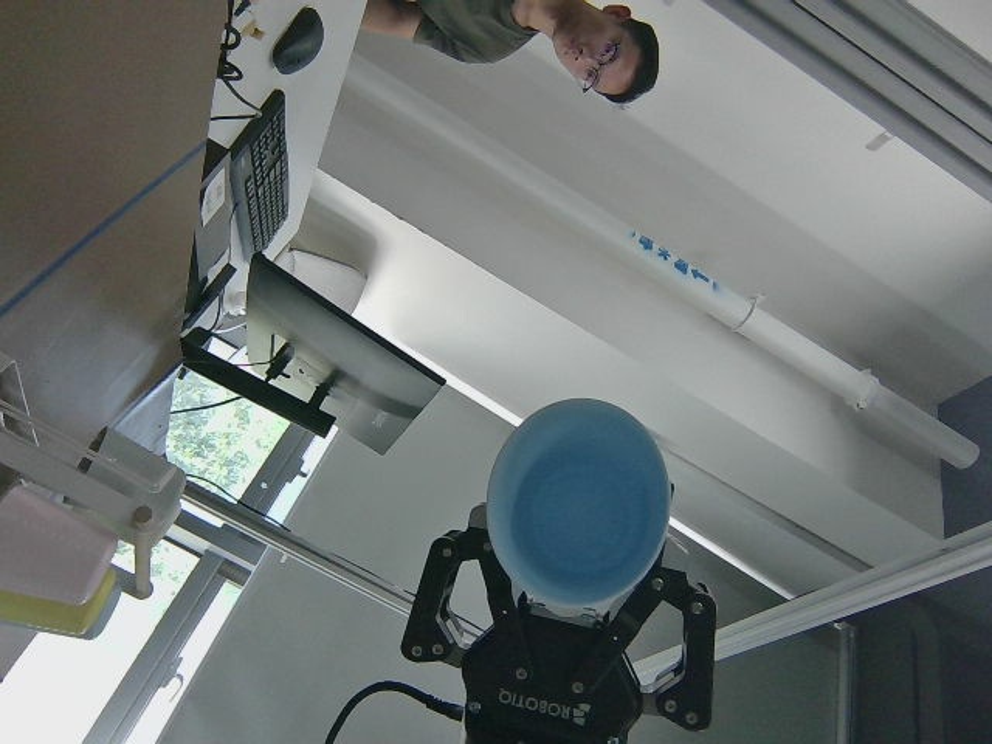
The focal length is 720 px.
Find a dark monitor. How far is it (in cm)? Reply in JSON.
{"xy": [335, 365], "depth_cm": 112.0}
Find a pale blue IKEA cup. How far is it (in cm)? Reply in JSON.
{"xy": [577, 499], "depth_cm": 30.2}
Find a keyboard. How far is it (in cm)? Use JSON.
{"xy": [259, 161], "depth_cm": 117.2}
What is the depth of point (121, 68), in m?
0.519
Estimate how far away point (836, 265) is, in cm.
272.4
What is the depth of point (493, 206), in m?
2.503
